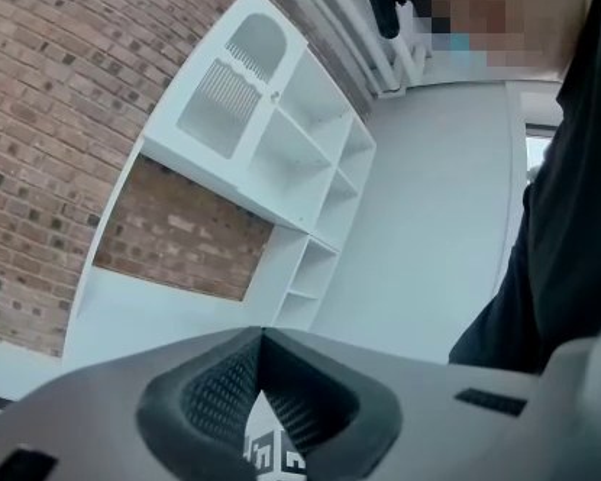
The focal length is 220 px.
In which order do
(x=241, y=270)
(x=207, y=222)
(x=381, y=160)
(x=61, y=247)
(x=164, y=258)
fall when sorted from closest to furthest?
(x=61, y=247)
(x=164, y=258)
(x=207, y=222)
(x=241, y=270)
(x=381, y=160)

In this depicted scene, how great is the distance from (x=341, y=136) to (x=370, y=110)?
103.8 cm

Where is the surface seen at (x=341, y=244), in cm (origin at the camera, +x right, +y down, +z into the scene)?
(21.2, 2.0, 115.3)

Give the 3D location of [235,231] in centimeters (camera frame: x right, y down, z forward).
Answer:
(-30.3, -4.3, 98.9)

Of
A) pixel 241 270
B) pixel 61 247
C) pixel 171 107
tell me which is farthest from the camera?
pixel 241 270

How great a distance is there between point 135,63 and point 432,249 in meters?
1.61

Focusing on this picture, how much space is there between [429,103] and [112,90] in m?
1.94

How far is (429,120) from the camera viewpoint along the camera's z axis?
1.37 meters

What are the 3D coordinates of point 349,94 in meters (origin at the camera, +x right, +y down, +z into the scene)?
(0.412, -1.100, 1.485)

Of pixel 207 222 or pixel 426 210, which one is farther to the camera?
pixel 426 210

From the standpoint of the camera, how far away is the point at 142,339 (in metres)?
0.60

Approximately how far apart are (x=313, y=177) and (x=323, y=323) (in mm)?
886

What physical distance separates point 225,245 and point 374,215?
3.114 feet

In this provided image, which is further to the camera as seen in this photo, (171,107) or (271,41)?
(271,41)

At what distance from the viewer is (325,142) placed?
1018mm

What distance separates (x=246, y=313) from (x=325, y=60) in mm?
1626

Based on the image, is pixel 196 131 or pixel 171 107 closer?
pixel 171 107

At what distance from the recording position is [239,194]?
662mm

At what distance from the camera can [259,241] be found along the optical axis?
1107mm

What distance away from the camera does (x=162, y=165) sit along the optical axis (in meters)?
0.68

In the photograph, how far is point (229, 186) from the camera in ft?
1.97

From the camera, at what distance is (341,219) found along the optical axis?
1.19 meters

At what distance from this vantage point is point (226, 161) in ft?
1.81
